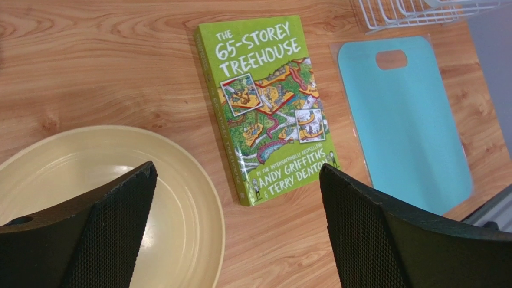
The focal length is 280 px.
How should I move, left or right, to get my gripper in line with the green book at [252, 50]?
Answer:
right
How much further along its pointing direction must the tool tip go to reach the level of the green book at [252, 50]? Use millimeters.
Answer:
192 mm
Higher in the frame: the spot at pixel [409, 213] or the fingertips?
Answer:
the fingertips
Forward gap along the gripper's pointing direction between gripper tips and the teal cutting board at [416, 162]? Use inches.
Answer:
6.9 in
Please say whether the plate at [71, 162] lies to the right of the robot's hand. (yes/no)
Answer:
no
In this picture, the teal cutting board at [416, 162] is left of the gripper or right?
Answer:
right
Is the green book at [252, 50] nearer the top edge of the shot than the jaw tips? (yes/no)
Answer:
yes
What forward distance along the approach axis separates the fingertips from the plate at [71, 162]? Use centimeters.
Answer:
5.0 cm
